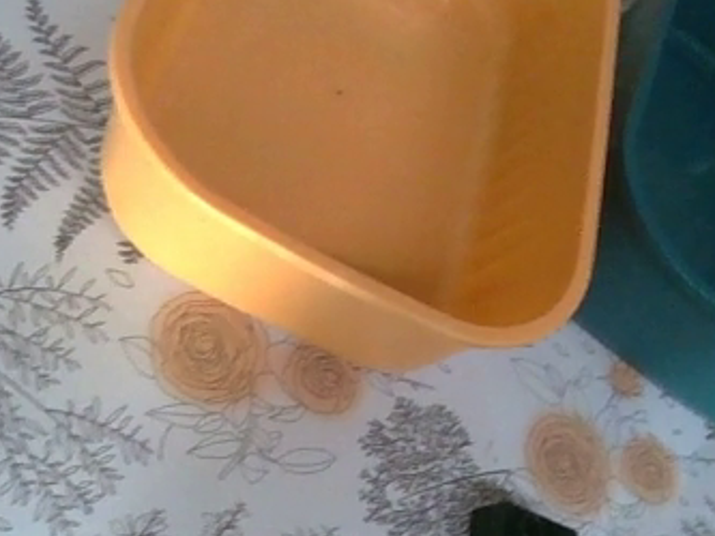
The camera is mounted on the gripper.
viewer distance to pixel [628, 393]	35.4 cm
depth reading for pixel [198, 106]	30.3 cm
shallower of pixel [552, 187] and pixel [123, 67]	Pixel [123, 67]
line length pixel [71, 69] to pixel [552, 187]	17.5 cm
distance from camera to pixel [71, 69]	28.8 cm
